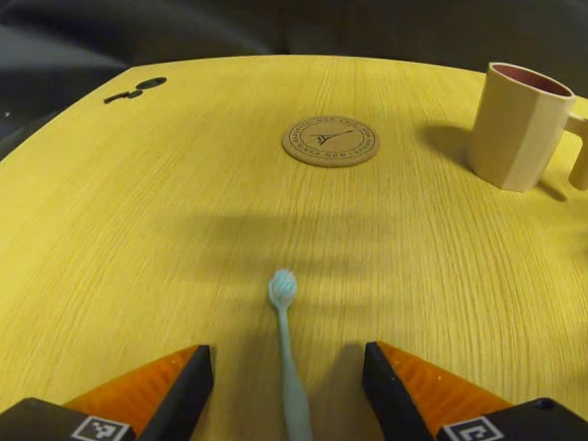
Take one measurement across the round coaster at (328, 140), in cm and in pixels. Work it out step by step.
Real span: about 9.1 cm
Opposite edges: (282, 141), (377, 141)
Span in pixels = 377 - 282 = 95 px
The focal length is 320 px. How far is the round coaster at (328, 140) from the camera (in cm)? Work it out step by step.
Depth = focal length * real span / span in pixels = 320 * 9.1 / 95 = 30.7 cm
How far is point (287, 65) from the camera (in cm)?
48.4
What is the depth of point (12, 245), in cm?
21.7
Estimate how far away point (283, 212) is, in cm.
23.3
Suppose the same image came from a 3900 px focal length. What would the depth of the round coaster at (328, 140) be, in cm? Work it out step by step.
Depth = focal length * real span / span in pixels = 3900 * 9.1 / 95 = 373.6 cm
